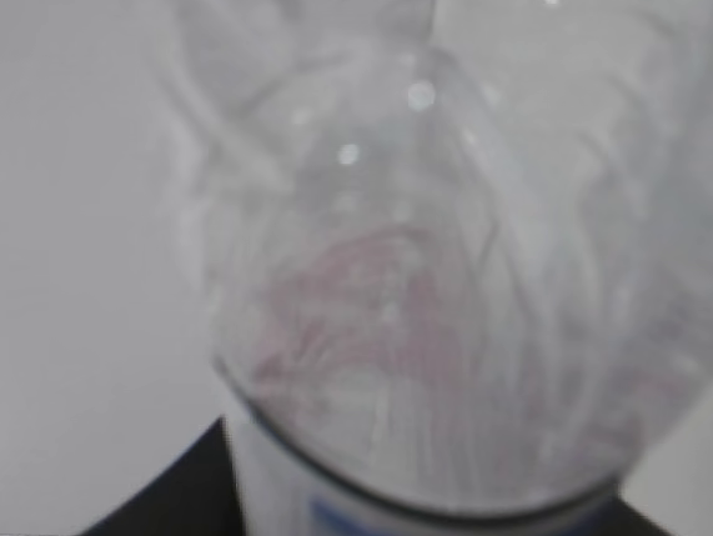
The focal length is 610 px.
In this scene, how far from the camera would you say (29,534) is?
1.168 ft

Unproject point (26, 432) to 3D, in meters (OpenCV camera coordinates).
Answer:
(-0.186, 0.093, 0.358)

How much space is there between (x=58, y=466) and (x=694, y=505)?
0.334m

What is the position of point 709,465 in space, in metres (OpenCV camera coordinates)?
(0.156, 0.087, 0.275)

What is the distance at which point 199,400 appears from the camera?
0.369m

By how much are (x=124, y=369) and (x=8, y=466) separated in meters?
0.081

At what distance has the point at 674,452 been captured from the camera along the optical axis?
301mm

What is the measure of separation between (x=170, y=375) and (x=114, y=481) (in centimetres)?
6.8

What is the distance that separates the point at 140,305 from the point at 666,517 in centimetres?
29.8

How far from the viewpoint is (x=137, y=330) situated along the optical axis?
1.173ft

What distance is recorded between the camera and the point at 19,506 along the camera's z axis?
1.169 feet

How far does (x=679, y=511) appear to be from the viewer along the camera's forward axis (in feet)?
0.975

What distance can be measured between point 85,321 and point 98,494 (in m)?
0.099

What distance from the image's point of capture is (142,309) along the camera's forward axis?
355 millimetres

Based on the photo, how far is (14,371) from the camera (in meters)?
0.353

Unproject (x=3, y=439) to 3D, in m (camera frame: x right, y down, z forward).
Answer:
(-0.198, 0.095, 0.355)

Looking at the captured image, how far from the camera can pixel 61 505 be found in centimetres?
36.0

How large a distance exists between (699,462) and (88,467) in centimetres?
32.2
